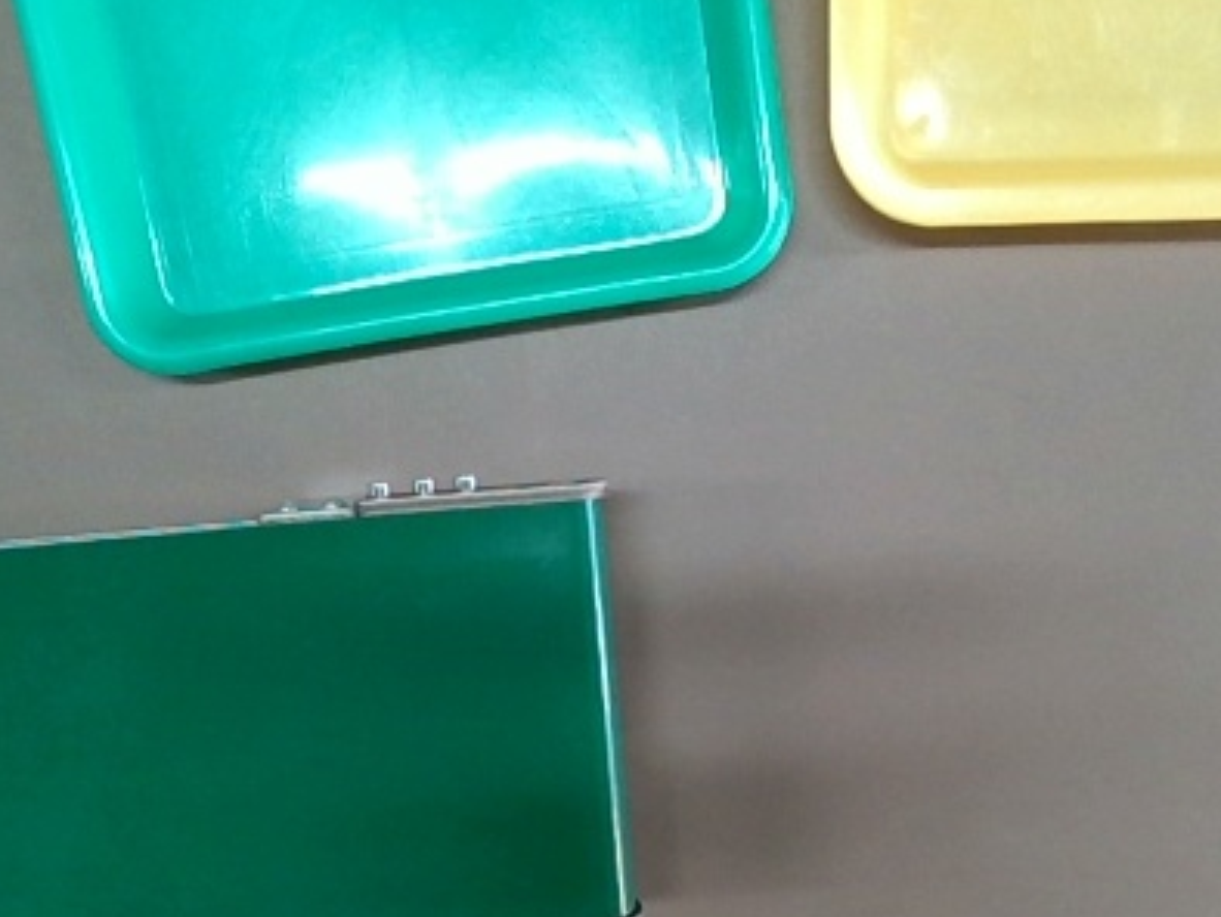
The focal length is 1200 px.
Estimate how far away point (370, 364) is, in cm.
45.1
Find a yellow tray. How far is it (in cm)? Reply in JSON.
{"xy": [1191, 44], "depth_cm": 42.2}
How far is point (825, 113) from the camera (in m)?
0.43
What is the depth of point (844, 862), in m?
0.49
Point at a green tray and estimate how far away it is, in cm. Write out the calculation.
Location: (413, 109)
Edge pixels: (45, 139), (771, 53)
Size in pixels = √((771 - 45)² + (139 - 53)²) = 731 px
Actual size ≈ 25.2 cm
Distance from the camera = focal length × actual size / size in pixels = 1200 × 25.2 / 731 = 41.4 cm
